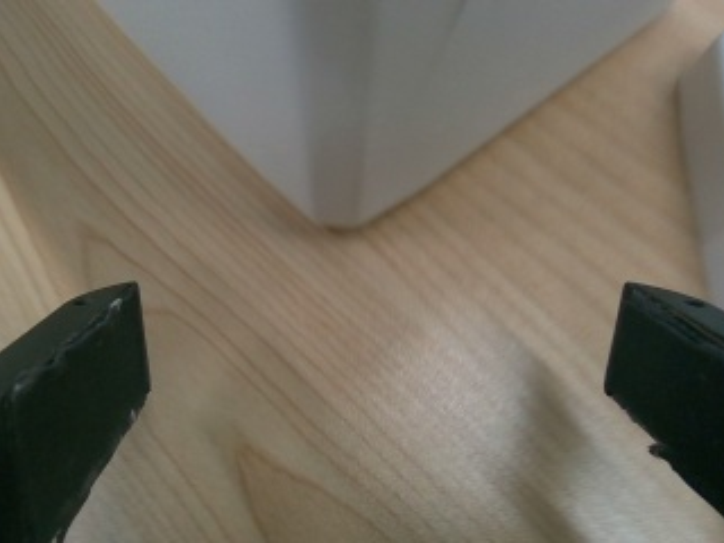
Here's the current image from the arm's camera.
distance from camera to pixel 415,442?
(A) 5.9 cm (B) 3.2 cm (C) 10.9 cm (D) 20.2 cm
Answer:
C
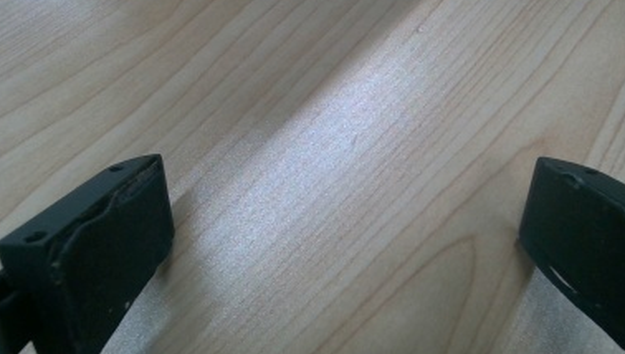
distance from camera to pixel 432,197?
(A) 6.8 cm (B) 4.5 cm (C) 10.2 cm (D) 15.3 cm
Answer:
C
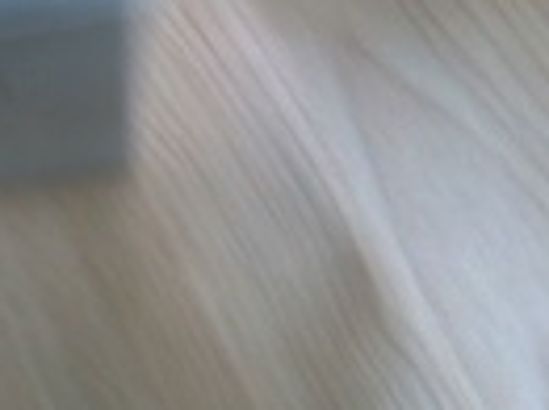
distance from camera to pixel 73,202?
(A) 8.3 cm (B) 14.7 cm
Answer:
B
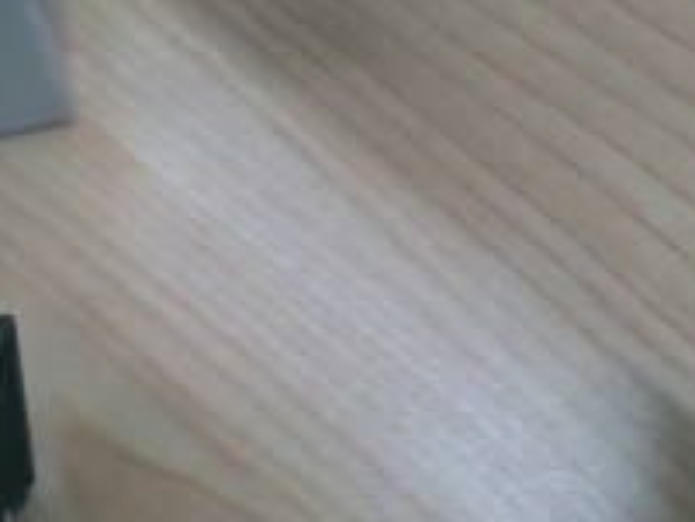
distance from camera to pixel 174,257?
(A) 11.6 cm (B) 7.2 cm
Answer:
A
